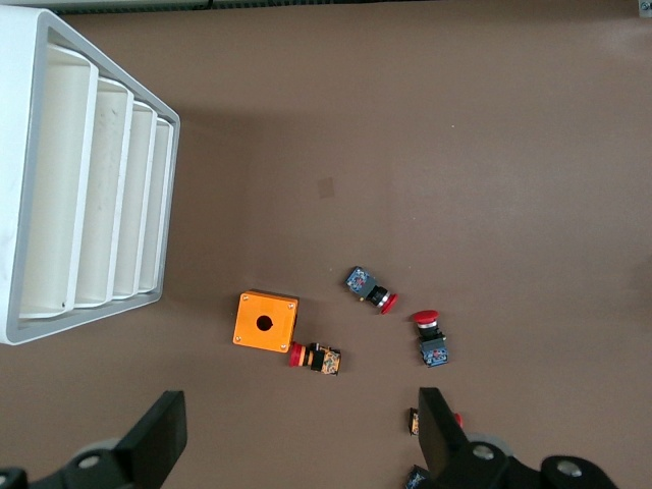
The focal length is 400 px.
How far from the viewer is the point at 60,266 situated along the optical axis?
389 millimetres

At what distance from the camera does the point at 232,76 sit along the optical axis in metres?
0.604

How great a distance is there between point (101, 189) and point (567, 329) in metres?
0.673

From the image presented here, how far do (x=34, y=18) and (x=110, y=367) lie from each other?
1.576 feet

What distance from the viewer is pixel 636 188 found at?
0.599m

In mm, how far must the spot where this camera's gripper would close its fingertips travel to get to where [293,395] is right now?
476

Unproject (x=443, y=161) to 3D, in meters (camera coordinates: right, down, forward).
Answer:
(0.175, -0.133, 0.602)

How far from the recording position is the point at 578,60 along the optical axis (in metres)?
0.597

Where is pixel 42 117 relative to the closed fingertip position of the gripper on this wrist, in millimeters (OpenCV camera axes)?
(-258, -185, 202)

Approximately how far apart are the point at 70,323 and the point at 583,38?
78.7cm

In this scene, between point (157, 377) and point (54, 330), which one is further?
point (157, 377)

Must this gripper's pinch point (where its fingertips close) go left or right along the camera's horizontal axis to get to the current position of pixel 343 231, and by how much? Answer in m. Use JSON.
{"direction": "right", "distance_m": 0.033}

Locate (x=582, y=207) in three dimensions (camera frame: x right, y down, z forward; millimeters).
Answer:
(388, -64, 600)

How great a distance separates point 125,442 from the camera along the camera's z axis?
0.377 feet

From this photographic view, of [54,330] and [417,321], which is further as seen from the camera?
[417,321]

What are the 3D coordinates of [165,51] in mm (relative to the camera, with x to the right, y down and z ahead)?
(-252, -305, 604)

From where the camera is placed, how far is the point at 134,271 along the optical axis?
517mm

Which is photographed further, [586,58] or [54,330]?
[586,58]

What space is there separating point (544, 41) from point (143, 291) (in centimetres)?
70.8

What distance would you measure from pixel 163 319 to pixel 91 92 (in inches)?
13.61

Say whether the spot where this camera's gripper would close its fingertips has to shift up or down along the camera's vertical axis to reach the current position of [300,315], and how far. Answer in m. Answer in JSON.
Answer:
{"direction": "down", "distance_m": 0.040}

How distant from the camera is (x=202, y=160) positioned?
60.6 centimetres

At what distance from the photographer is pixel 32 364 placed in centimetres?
61.3

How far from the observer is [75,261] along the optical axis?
1.307 ft

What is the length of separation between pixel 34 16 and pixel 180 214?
0.312 meters
